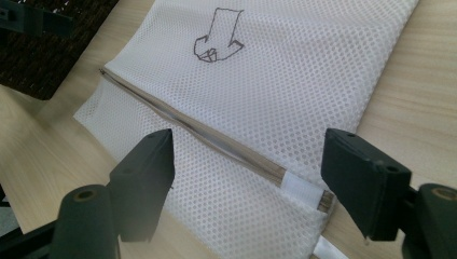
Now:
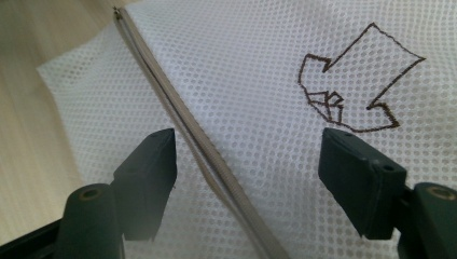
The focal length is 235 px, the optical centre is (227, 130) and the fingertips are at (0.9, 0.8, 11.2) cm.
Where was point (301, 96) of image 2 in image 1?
[195, 59]
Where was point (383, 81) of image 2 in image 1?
[230, 30]
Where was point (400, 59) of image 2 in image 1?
[233, 16]
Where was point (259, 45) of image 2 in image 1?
[173, 48]
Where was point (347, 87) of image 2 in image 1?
[217, 43]
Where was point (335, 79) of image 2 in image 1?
[211, 42]
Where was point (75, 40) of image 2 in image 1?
[87, 96]
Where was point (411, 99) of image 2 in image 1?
[243, 31]
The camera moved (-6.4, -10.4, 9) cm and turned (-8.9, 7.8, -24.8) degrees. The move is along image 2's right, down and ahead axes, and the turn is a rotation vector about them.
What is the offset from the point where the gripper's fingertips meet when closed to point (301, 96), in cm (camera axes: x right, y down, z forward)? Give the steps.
In image 1: (195, 59)
Lens distortion: small
With the camera's turn undone = (195, 59) rotated by (8.9, -7.8, 24.8) degrees = (204, 1)
Shift in x = 204 - 301 = -97 px
Pixels from centre = 204 - 227 = -23 px
Depth = (focal length · move right - pixels from centre · move ahead) / shift = (235 · (-6.4) - (-23) · 9) / (-97) = (-1504 - (-207)) / (-97) = -1297 / (-97) = 13.4 cm
Right of the camera = (x - centre x) · depth / focal length = (301 - 227) · 13.4 / 235 = 4.2 cm
Down from the camera = (y - centre y) · depth / focal length = (96 - 130) · 13.4 / 235 = -1.9 cm
From the fingertips = (right, down, depth) - fingertips = (4.2, -1.9, 13.4) - (0.9, 0.8, 11.2) = (3.3, -2.7, 2.2) cm
Is that point where the fingertips would close? no
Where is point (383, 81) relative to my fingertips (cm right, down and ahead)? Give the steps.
In image 1: (230, 30)
Lens distortion: small
With the camera's turn undone = (230, 30) rotated by (8.9, -7.8, 24.8) degrees = (251, -10)
Shift in x = 251 - 383 = -132 px
Pixels from centre = 251 - 227 = 24 px
Depth = (focal length · move right - pixels from centre · move ahead) / shift = (235 · (-6.4) - 24 · 9) / (-132) = (-1504 - 216) / (-132) = -1720 / (-132) = 13.0 cm
Right of the camera = (x - centre x) · depth / focal length = (383 - 227) · 13.0 / 235 = 8.6 cm
Down from the camera = (y - centre y) · depth / focal length = (81 - 130) · 13.0 / 235 = -2.7 cm
From the fingertips = (right, down, depth) - fingertips = (8.6, -2.7, 13.0) - (0.9, 0.8, 11.2) = (7.7, -3.5, 1.8) cm
Is that point where the fingertips would close? no
